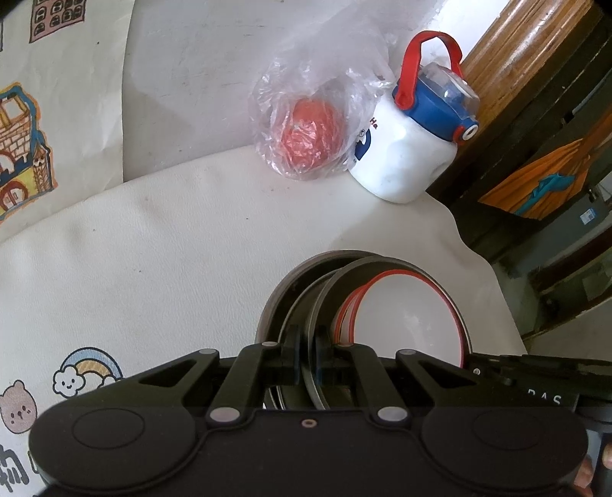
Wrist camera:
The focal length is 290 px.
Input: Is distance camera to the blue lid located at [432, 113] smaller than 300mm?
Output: yes
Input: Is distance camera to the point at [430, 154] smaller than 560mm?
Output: yes
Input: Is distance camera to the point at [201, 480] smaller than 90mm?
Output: yes
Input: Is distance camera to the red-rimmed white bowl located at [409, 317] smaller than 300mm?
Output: yes
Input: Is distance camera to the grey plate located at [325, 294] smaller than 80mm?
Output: no
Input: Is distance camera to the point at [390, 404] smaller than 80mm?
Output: yes
